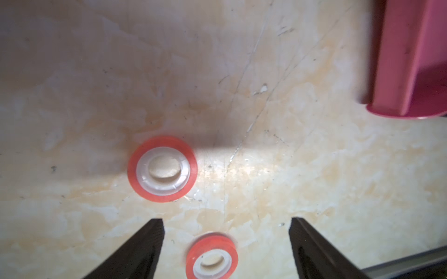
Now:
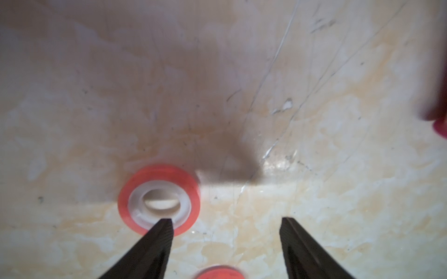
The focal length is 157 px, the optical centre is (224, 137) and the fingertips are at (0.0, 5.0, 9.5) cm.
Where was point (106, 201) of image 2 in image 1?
[114, 170]
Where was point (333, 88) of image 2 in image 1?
[296, 77]
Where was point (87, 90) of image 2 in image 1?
[107, 70]
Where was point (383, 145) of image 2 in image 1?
[335, 122]
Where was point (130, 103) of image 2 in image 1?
[141, 82]
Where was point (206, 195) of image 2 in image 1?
[202, 164]
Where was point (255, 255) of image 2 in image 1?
[242, 221]
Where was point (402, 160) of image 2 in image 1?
[349, 135]
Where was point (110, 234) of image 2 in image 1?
[116, 202]
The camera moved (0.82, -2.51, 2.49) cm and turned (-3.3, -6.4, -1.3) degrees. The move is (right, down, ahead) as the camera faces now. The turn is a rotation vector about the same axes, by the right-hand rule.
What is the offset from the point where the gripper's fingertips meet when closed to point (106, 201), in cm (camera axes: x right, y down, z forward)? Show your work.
Same point in image 1: (114, 170)
Lens distortion: small
Without the rotation = (114, 170) rotated by (3.3, 6.4, 1.3) degrees = (139, 157)
Parallax in y = 157 - 201 = -44 px
Pixels from centre = 157 - 137 = 20 px
Depth = (focal length · move down - pixels from centre · move ahead) / parallax = (157 · (-2.51) - 20 · 2.49) / (-44) = (-394.07 - 49.8) / (-44) = -443.87 / (-44) = 10.1 cm
Right of the camera ≈ -7.7 cm
Down from the camera ≈ 3.8 cm
Offset = (right, down, depth) - fingertips = (-7.7, 3.8, 10.1) - (0.0, 5.0, 9.5) = (-7.7, -1.2, 0.6) cm
If I closed now, would that point be between the fingertips? no
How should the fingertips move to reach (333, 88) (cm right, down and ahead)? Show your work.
Same point in image 1: (296, 77)
Lens distortion: small, but non-square pixels can throw off triangulation
Depth by eye ≈ 9.7 cm
Right of the camera = (x - centre x) · depth / focal length = (333 - 224) · 9.7 / 157 = 6.7 cm
Down from the camera = (y - centre y) · depth / focal length = (88 - 137) · 9.7 / 157 = -3.0 cm
Offset = (right, down, depth) - fingertips = (6.7, -3.0, 9.7) - (0.0, 5.0, 9.5) = (6.7, -8.0, 0.2) cm
If I closed now, would that point be between the fingertips? no
